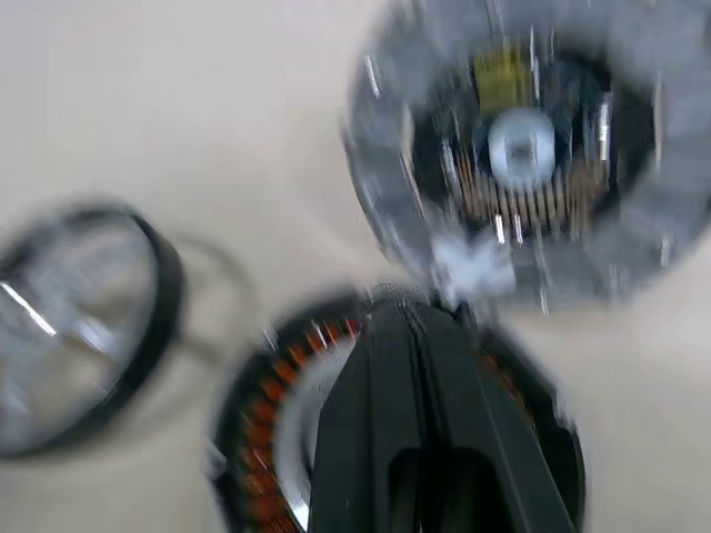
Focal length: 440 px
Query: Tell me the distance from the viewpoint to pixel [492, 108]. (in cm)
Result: Depth: 11 centimetres.
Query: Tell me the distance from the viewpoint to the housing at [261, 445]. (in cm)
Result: Depth: 11 centimetres.
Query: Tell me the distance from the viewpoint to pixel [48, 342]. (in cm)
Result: Depth: 16 centimetres.
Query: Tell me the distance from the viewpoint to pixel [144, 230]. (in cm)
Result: Depth: 14 centimetres.
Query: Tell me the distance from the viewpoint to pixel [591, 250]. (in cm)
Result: Depth: 11 centimetres.
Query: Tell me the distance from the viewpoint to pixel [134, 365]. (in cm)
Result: Depth: 12 centimetres.
